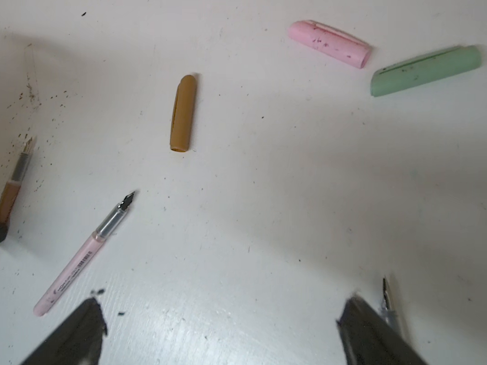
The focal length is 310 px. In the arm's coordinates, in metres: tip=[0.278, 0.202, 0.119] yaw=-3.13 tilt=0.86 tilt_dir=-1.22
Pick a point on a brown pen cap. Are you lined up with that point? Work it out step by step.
Brown pen cap: pixel (185, 98)
Going straight down, the gripper lands at: (282, 283)
Error right in the image ~ -0.067 m
Error up in the image ~ 0.127 m
Image right, in the arm's axes = (cos(yaw), sin(yaw)) = (cos(-3.13), sin(-3.13)) = (-1.000, -0.012)
Image up, in the arm's axes = (-sin(yaw), cos(yaw)) = (0.012, -1.000)
Move = error right * image right + error up * image up = -0.067 * (-1.000, -0.012) + 0.127 * (0.012, -1.000) = (0.069, -0.126) m
New position = tip + move = (0.278, 0.202) + (0.069, -0.126) = (0.347, 0.076) m
Length of the move = sqrt(0.069**2 + (-0.126)**2) = 0.144 m
Lined up (within 0.02 m)? 0.144 >= 0.02, so no
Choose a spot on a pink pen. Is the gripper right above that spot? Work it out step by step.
Pink pen: pixel (97, 238)
Going straight down, the gripper lands at: (282, 283)
Error right in the image ~ -0.144 m
Error up in the image ~ 0.028 m
Image right, in the arm's axes = (cos(yaw), sin(yaw)) = (cos(-3.13), sin(-3.13)) = (-1.000, -0.012)
Image up, in the arm's axes = (-sin(yaw), cos(yaw)) = (0.012, -1.000)
Move = error right * image right + error up * image up = -0.144 * (-1.000, -0.012) + 0.028 * (0.012, -1.000) = (0.144, -0.026) m
New position = tip + move = (0.278, 0.202) + (0.144, -0.026) = (0.422, 0.176) m
Length of the move = sqrt(0.144**2 + (-0.026)**2) = 0.146 m
Lined up (within 0.02 m)? 0.146 >= 0.02, so no
